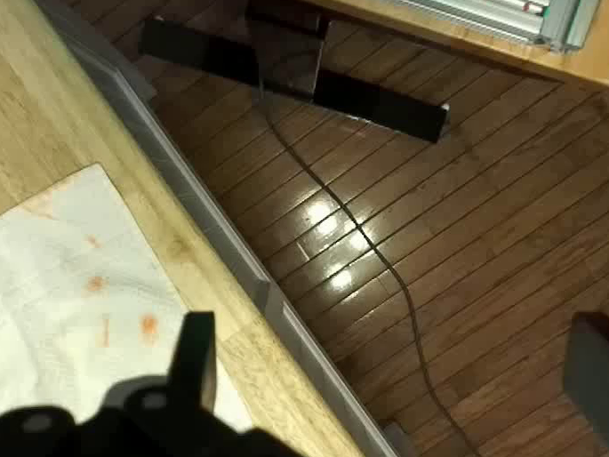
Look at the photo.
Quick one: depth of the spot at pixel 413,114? The camera sees the spot at pixel 413,114 at a depth of 1.34 metres.
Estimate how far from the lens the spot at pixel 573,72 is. From where the picture was taken, the spot at pixel 573,72 is about 0.59 metres away.
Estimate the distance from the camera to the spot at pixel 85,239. The distance between the lens and the spot at pixel 85,239 is 0.53 metres.
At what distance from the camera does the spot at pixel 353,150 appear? The camera is separated from the spot at pixel 353,150 by 1.43 metres.
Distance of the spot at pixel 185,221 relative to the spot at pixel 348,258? Going straight from the spot at pixel 348,258 to the spot at pixel 185,221 covers 0.94 metres.
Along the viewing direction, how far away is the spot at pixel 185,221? The camera depth at the spot at pixel 185,221 is 0.53 metres.
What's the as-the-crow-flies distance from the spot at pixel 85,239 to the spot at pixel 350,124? A string stretched from the spot at pixel 85,239 to the spot at pixel 350,124 would measure 0.97 metres.
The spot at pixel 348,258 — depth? The camera depth at the spot at pixel 348,258 is 1.45 metres.
